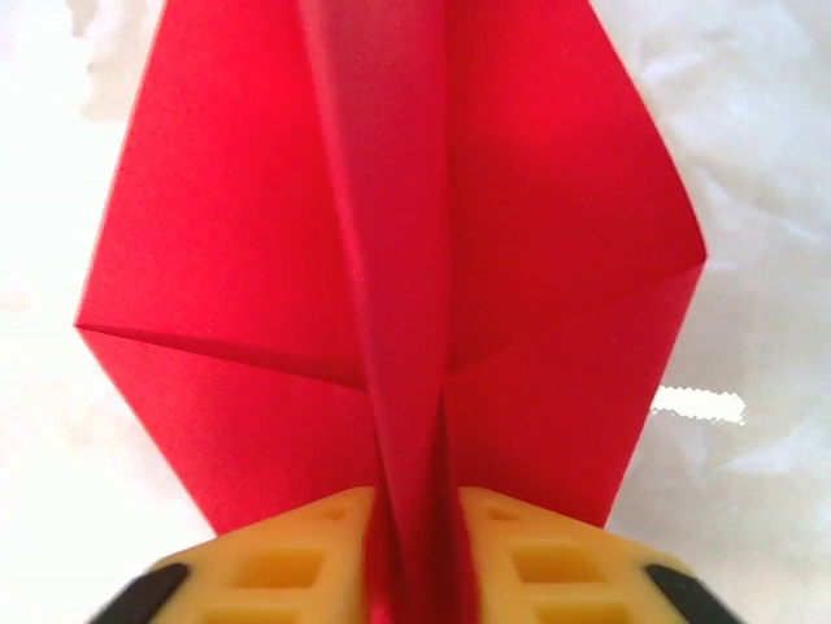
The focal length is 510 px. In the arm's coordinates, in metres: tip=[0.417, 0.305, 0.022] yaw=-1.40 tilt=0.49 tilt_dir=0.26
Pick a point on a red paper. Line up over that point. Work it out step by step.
Red paper: at (399, 256)
Where the gripper would land: (419, 510)
Error right in the picture ≈ -0.004 m
Error up in the picture ≈ 0.045 m
Picture right, in the arm's axes = (cos(yaw), sin(yaw)) = (cos(-1.40), sin(-1.40)) = (0.170, -0.985)
Picture up, in the arm's axes = (-sin(yaw), cos(yaw)) = (0.985, 0.170)
Move = error right * picture right + error up * picture up = -0.004 * (0.170, -0.985) + 0.045 * (0.985, 0.170) = (0.044, 0.012) m
Target = tip + move = (0.417, 0.305) + (0.044, 0.012) = (0.461, 0.317) m
Distance to move = sqrt(0.044^2 + 0.012^2) = 0.046 m
Already lined up (within 0.02 m)? 0.046 >= 0.02, so no
